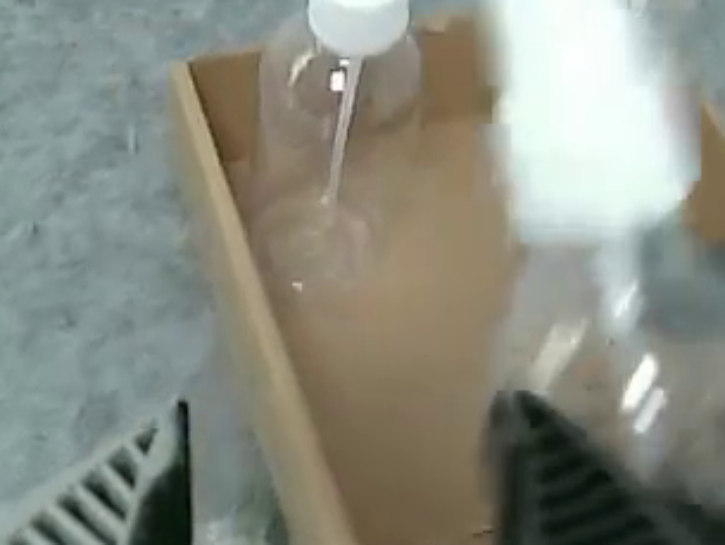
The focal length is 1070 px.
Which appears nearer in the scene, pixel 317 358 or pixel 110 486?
pixel 110 486

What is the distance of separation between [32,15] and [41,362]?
16.1cm

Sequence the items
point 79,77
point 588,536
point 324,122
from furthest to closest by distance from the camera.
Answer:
point 79,77, point 324,122, point 588,536

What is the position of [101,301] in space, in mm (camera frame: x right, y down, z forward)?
(-93, 10, 377)

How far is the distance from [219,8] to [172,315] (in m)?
0.149

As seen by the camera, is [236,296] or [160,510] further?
[236,296]

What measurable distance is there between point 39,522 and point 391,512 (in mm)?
239

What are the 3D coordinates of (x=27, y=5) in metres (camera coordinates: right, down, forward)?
(-0.139, -0.110, 0.442)

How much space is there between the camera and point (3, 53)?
43.1 cm

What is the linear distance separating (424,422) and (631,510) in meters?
0.248

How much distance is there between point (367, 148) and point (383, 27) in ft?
0.159

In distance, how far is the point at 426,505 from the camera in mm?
338

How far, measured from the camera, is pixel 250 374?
318 millimetres

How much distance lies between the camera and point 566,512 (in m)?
0.107

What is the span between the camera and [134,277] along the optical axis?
0.382 meters

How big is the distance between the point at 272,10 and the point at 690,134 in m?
0.177

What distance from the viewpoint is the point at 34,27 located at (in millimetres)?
438

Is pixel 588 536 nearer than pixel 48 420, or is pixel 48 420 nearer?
pixel 588 536

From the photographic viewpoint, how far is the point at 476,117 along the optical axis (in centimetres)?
42.3

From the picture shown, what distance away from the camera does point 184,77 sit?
0.353m

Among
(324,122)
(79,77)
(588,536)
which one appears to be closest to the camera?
(588,536)

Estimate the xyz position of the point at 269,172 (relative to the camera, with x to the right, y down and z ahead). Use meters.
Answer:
(-0.030, -0.032, 0.345)

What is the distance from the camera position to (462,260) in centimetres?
39.1
